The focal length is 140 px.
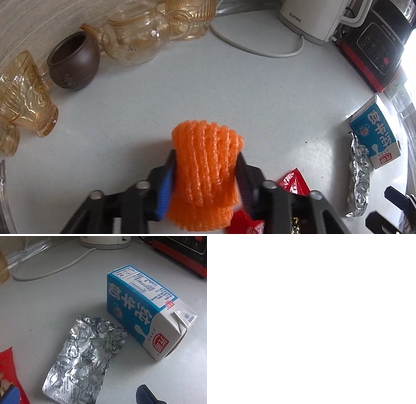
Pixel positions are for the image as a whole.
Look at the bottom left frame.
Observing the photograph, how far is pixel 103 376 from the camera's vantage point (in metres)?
0.138

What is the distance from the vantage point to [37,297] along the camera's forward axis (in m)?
0.237

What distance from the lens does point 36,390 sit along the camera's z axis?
13.7cm

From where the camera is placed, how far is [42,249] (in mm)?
371

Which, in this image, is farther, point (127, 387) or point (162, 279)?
point (162, 279)

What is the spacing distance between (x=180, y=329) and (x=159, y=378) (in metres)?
0.069

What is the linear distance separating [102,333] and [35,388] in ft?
0.360

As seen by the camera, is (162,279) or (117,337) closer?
(117,337)

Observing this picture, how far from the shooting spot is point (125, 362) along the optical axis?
0.161 m

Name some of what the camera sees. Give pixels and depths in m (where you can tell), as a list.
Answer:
- red snack wrapper [2,390]
- crumpled silver foil bag [85,363]: 0.159 m

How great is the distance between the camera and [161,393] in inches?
5.39

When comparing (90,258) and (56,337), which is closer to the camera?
(56,337)

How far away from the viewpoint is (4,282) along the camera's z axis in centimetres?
28.8

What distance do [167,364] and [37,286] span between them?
26.5cm

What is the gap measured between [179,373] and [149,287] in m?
0.109

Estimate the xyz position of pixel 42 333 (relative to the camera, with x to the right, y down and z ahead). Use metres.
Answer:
(-0.087, 0.017, 0.188)

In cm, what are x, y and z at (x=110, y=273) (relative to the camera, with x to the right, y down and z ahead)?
(1.0, -5.4, 16.0)

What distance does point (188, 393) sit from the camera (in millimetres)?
134
